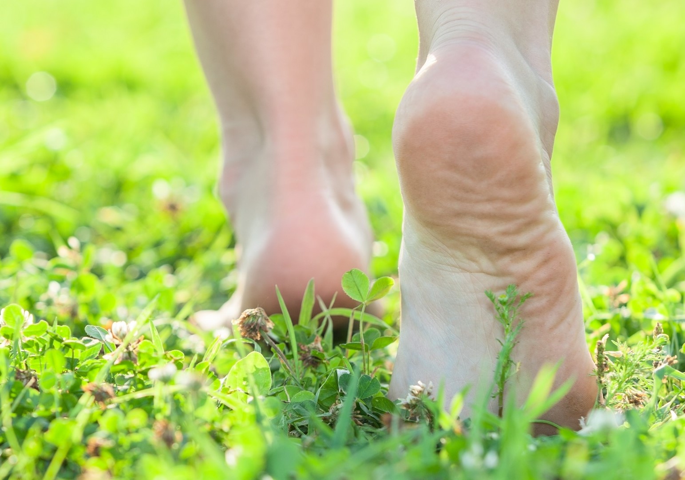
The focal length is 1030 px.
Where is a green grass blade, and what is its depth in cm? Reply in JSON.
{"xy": [290, 334], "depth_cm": 48.4}
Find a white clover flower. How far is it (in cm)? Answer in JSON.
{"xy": [601, 421], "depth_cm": 37.7}
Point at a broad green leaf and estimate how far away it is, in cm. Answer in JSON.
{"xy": [307, 305], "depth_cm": 52.4}
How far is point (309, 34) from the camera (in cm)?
57.5
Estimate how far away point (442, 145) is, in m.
0.424
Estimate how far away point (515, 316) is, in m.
0.445
